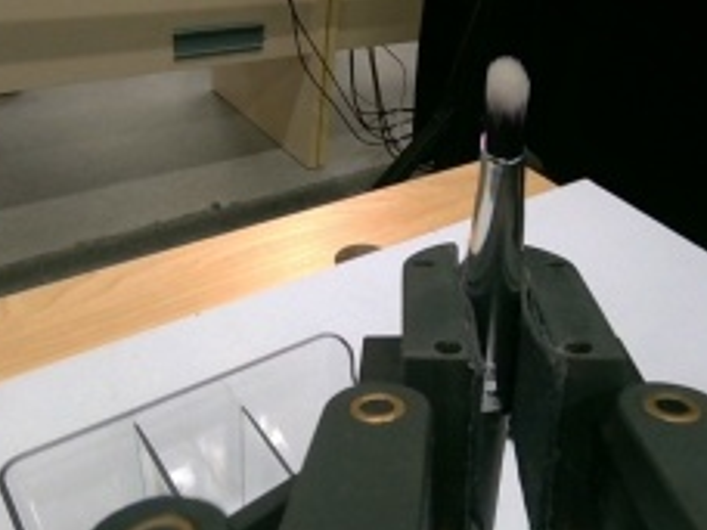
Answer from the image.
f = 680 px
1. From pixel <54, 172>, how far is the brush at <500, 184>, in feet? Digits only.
5.9
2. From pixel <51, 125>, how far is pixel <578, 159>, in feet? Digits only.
4.6
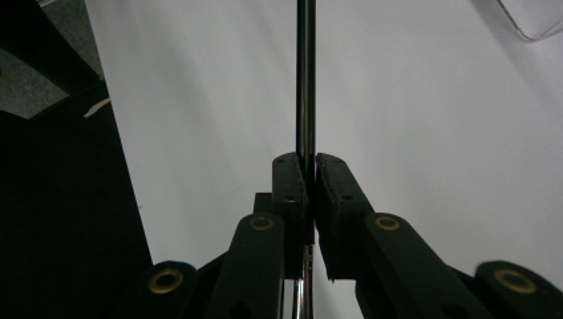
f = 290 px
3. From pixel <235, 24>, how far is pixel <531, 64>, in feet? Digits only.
0.7
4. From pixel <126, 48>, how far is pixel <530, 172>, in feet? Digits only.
1.0
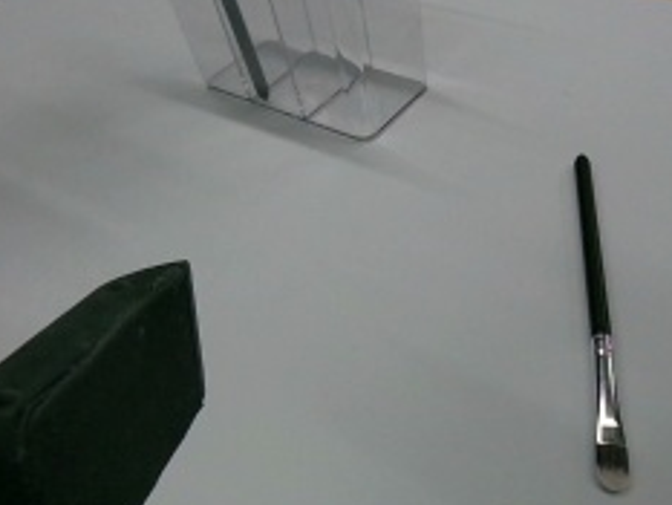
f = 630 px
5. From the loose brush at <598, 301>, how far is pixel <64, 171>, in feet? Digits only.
0.9
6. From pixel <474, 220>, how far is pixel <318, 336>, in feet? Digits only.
0.3
